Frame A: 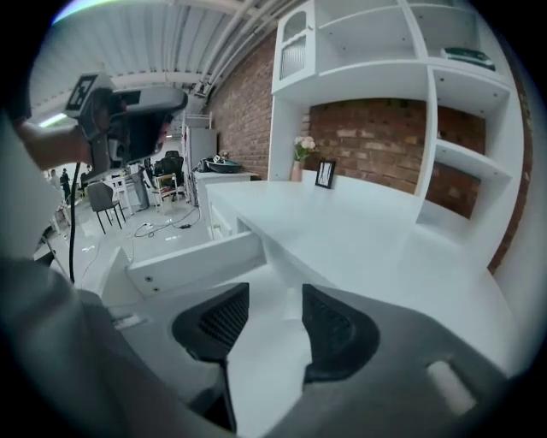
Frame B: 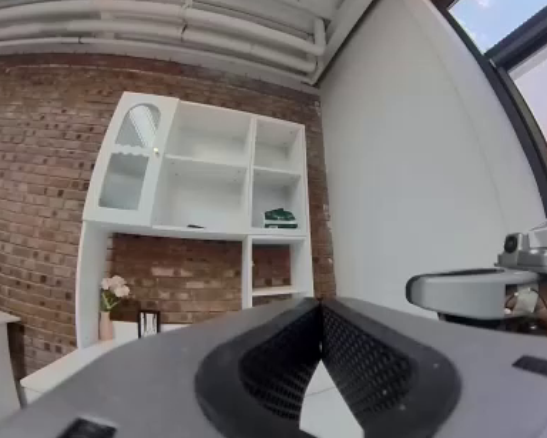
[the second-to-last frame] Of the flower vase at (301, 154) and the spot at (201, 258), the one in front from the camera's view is the spot at (201, 258).
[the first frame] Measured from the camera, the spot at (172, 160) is 232.7 centimeters away.
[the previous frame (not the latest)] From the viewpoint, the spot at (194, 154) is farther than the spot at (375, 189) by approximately 155.2 centimeters.
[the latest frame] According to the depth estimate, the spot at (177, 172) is 114.4 centimeters from the camera.
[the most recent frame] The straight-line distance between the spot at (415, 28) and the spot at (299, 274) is 151.0 centimeters.
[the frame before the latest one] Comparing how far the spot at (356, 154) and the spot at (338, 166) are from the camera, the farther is the spot at (338, 166).
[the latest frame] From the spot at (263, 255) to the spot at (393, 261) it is 74.9 centimeters.
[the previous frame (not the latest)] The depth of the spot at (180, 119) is 371.9 centimeters.
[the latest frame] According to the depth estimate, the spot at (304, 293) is 107.4 centimeters from the camera.
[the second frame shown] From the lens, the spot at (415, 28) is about 72.0 centimeters away.
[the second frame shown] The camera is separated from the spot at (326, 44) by 137.8 centimeters.
